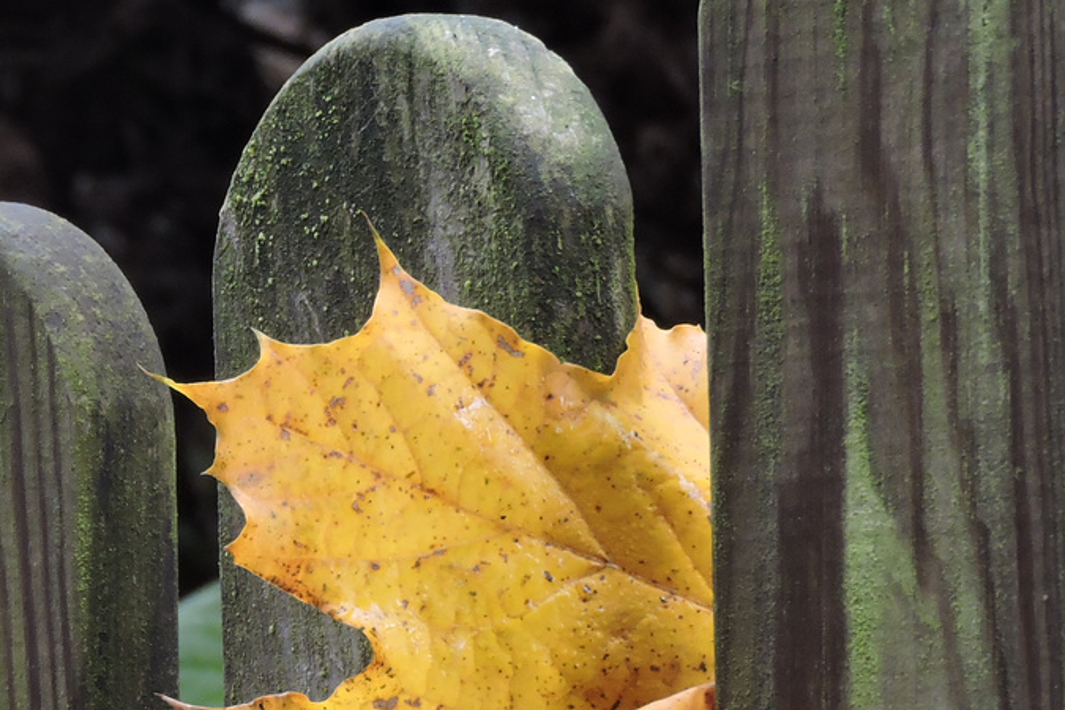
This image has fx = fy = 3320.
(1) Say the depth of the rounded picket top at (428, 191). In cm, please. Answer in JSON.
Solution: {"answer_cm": 74.4}
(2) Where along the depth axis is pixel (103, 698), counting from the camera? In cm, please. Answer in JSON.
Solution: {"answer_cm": 78.3}
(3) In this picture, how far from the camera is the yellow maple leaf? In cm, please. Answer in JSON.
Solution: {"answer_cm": 67.5}
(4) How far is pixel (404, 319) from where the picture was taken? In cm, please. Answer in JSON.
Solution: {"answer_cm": 68.2}
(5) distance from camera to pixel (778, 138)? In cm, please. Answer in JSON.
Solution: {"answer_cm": 69.8}
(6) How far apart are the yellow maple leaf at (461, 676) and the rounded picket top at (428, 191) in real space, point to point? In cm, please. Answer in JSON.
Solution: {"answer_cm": 12.6}
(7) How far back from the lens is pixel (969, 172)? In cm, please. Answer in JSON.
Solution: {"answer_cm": 67.7}
